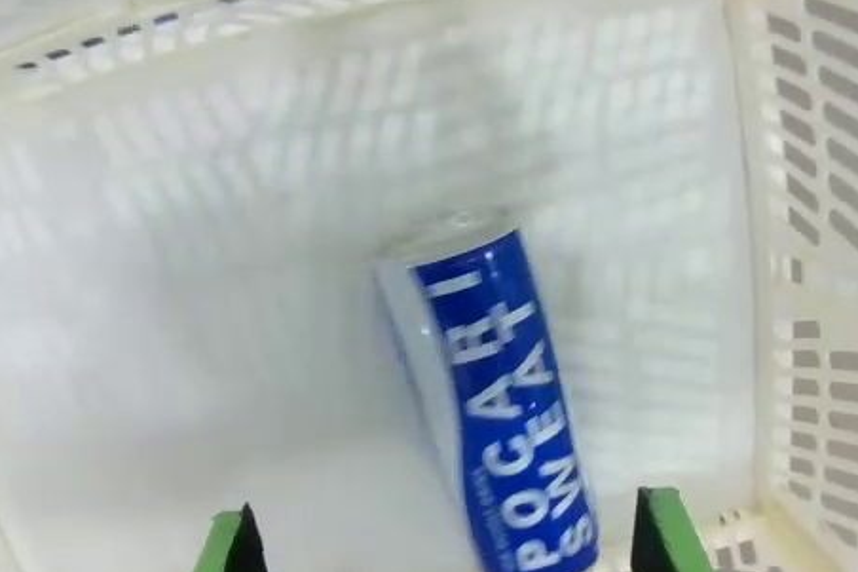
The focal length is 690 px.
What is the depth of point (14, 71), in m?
0.165
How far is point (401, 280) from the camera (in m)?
0.207
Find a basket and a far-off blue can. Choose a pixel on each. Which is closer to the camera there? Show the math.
Basket: pixel (126, 118), depth ≈ 22.9 cm
Far-off blue can: pixel (458, 289), depth ≈ 19.9 cm
Depths: 19.9 < 22.9
Closer to the camera: far-off blue can
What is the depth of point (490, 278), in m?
0.199
